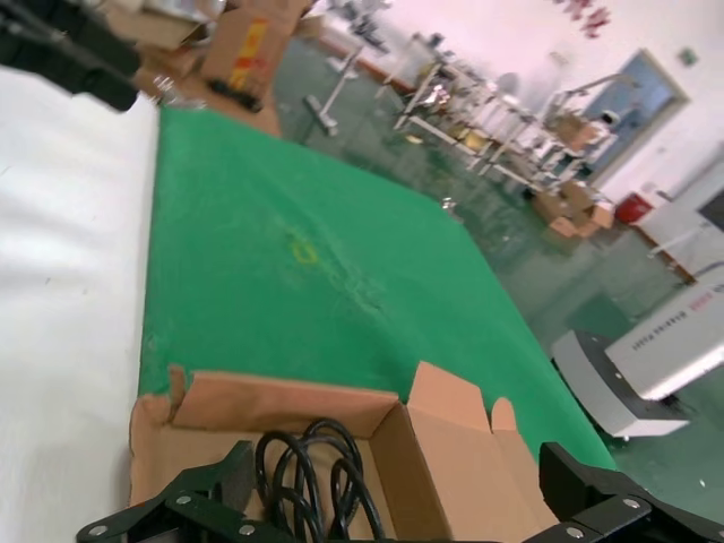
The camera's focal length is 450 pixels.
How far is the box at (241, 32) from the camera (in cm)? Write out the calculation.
Real size: about 22.0 cm
Edge pixels: (219, 22), (283, 52)
Apparent size = sqrt((283 - 219)^2 + (52 - 22)^2) = 71 px
Depth = focal length * real size / apparent size = 450 * 22.0 / 71 = 139.4 cm
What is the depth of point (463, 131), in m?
4.39
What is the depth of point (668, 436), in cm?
255.9
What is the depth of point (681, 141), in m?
5.67
